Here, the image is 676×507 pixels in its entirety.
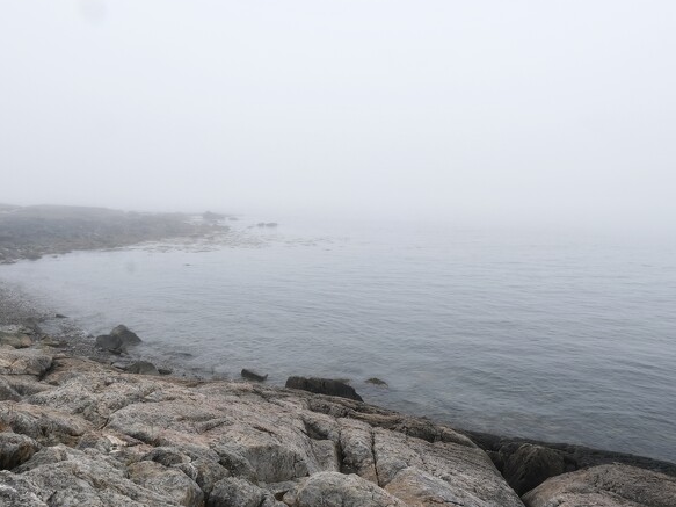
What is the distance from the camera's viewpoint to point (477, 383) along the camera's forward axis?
27.0 metres

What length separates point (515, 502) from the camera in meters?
14.2

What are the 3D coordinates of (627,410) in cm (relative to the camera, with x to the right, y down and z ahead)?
(1338, 720, 2318)

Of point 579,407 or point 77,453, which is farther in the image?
point 579,407

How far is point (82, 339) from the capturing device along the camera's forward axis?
33168 mm

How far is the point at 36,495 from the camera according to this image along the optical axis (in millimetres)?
6780

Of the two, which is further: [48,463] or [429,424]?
[429,424]

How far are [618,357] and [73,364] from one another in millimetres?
28324

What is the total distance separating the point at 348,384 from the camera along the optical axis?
2397 cm

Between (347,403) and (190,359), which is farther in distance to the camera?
(190,359)

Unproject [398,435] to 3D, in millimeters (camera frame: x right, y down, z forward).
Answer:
(2024, 5807, 16904)

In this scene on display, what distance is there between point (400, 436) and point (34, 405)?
1005 centimetres

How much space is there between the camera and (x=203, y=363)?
30097mm

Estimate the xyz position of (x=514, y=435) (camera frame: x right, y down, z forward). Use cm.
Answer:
(729, 743, 2112)

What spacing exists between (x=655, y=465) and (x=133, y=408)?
17249 mm

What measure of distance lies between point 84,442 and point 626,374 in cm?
2745

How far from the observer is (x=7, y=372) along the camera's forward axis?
16549mm

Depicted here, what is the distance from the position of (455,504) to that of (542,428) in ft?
39.2

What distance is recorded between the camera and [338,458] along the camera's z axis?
14.4 meters

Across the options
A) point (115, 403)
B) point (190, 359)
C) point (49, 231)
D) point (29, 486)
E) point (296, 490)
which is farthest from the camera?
point (49, 231)

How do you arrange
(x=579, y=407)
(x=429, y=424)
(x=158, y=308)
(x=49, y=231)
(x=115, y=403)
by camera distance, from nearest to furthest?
1. (x=115, y=403)
2. (x=429, y=424)
3. (x=579, y=407)
4. (x=158, y=308)
5. (x=49, y=231)

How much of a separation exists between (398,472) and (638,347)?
2634 cm

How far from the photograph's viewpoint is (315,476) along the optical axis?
10538 mm
